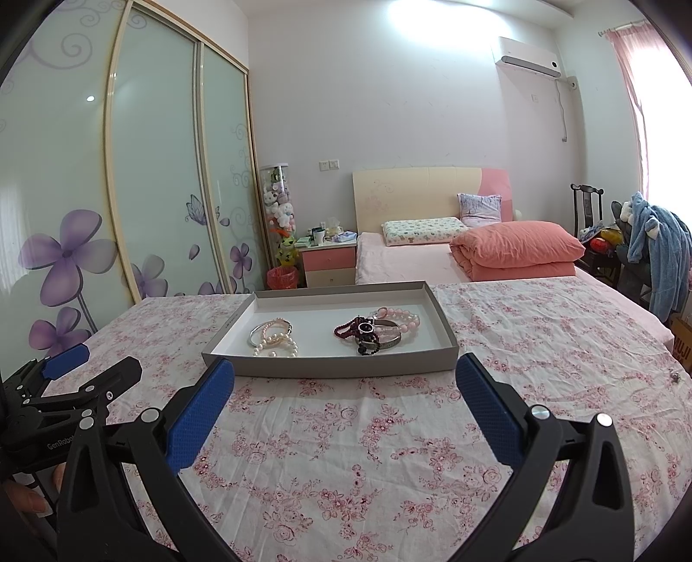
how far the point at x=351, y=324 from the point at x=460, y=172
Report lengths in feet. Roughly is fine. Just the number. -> 7
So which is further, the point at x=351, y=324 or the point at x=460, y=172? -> point at x=460, y=172
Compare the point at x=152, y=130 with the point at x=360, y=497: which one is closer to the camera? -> point at x=360, y=497
